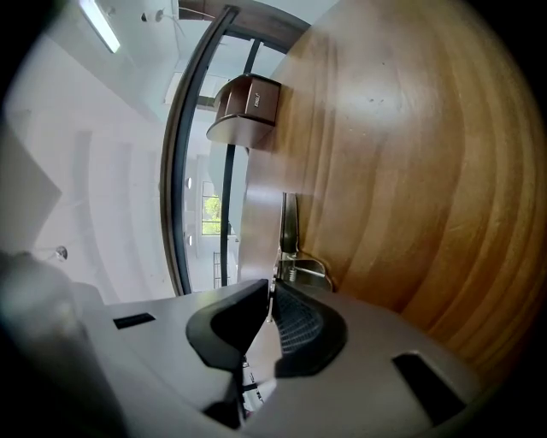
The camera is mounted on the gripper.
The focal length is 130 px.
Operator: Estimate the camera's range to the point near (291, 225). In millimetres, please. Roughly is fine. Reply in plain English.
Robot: I'd say 143 mm.
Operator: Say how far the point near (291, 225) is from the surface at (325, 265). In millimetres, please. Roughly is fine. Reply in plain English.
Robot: About 55 mm, straight-line.
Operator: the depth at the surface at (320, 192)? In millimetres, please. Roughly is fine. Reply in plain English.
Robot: 113 mm or so.
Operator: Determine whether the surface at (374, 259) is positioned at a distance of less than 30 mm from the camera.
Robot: no
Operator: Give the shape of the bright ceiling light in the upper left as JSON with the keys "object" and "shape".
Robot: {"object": "ceiling light", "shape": "long rectangle"}
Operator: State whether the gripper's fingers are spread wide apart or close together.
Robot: The gripper's fingers are close together.
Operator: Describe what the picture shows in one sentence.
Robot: A wrist or hand-held camera with a fisheye view shows a gripper with dark fingertips at a wooden tabletop, with a few small items near the fingers, a brown box-like object farther away, and a bright white room beyond.
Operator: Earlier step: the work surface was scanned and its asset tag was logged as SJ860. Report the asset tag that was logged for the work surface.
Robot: The asset tag logged for the work surface was SJ860.
